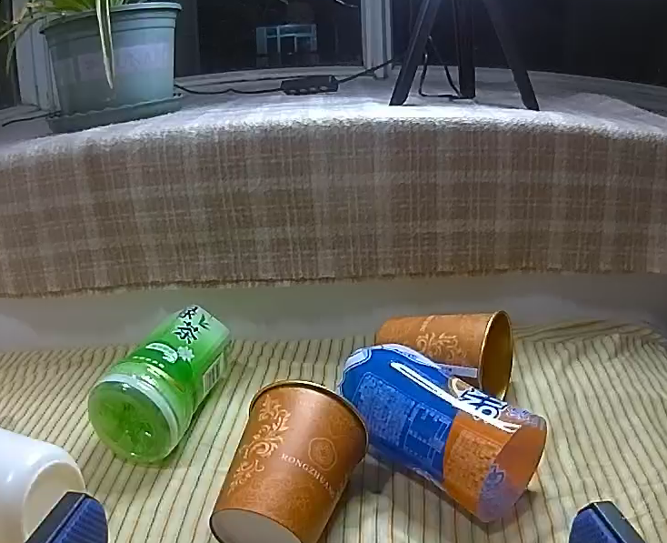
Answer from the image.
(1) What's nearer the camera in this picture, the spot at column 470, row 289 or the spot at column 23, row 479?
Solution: the spot at column 23, row 479
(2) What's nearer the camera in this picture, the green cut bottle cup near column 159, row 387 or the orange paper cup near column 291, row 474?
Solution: the orange paper cup
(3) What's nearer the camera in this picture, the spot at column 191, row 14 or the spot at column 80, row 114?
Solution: the spot at column 80, row 114
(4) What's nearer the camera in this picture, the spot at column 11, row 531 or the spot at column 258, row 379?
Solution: the spot at column 11, row 531
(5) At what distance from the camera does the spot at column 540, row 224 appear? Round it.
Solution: 0.44 meters
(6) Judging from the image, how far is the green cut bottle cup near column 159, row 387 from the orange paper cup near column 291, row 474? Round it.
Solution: 0.12 meters
